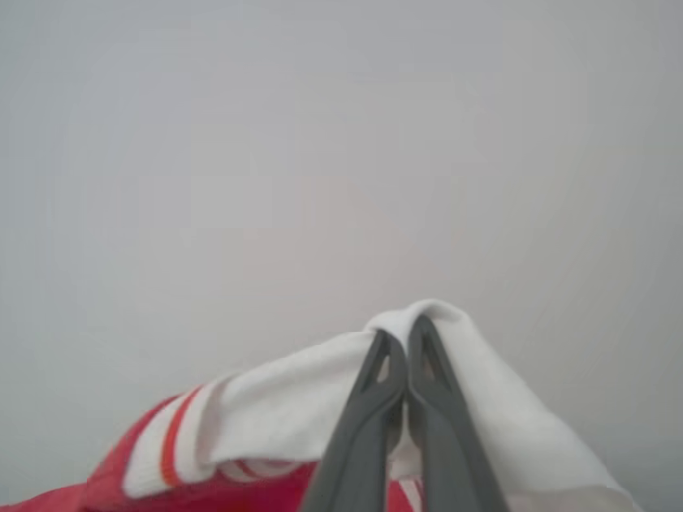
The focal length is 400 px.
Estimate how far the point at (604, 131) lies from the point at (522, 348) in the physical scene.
roughly 200 mm
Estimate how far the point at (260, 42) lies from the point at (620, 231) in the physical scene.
roughly 311 mm
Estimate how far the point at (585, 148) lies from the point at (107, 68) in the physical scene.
roughly 380 mm
